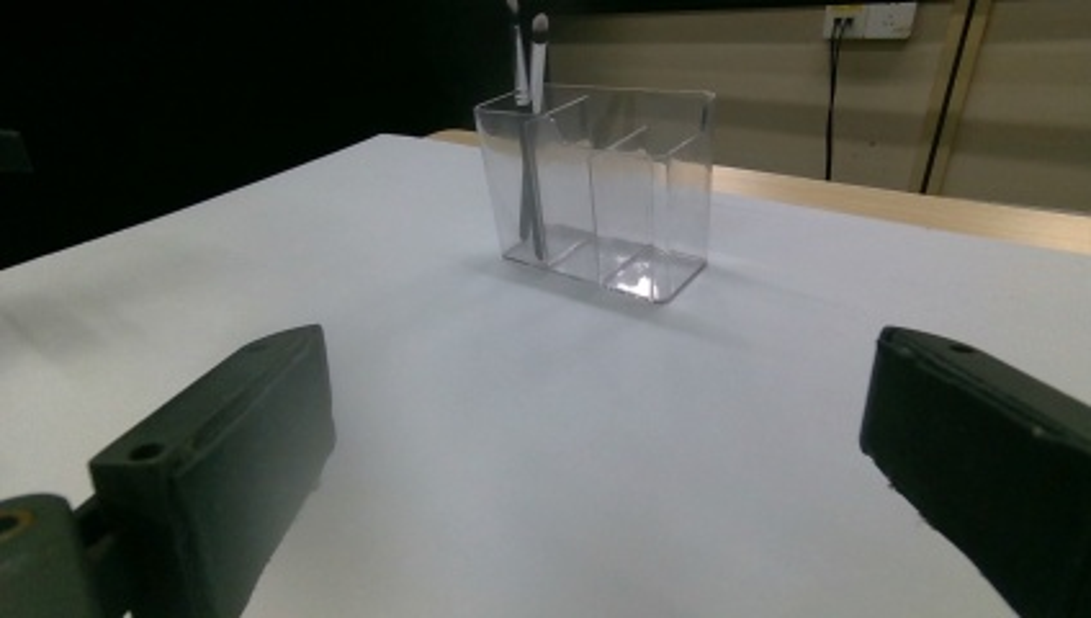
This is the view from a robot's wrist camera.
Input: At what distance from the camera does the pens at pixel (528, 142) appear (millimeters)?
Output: 309 mm.
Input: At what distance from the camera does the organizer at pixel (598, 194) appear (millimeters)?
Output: 296 mm.
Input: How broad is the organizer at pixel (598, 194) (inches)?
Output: 5.1 in.
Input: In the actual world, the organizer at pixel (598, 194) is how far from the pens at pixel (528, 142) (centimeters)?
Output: 5.0 cm.
